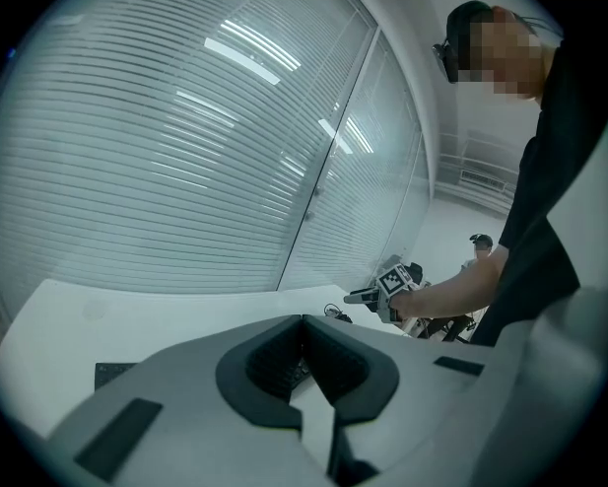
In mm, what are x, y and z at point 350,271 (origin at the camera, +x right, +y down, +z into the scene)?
(361, 219, 1119)

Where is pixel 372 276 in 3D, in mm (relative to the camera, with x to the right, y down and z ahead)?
(790, 378, 1591)

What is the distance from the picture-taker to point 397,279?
0.360 meters

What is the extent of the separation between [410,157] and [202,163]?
5.747ft

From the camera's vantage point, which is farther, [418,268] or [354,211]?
[418,268]

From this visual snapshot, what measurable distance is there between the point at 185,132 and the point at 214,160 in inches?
4.17

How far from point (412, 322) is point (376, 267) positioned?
783 millimetres

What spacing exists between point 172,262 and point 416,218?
9.855 feet

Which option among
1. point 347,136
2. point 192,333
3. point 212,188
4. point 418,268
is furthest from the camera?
point 418,268

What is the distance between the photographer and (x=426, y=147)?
1.430 m

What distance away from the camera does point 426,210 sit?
2.805 m

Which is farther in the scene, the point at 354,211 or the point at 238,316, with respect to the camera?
the point at 354,211

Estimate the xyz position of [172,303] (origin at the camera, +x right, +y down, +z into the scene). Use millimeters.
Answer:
(-389, 177, 337)

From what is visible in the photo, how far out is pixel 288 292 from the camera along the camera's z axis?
69.0 cm

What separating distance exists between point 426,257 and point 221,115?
13.662 ft

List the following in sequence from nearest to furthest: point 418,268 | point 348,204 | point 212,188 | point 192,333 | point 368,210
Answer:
point 192,333, point 212,188, point 348,204, point 368,210, point 418,268

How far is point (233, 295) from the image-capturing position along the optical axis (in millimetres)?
512

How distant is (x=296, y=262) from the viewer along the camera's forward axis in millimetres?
684

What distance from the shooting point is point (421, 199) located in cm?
203.5

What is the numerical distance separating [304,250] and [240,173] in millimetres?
426

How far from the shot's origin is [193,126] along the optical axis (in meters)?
0.264

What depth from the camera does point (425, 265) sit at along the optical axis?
2.953 m

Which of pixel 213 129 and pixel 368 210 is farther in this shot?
pixel 368 210
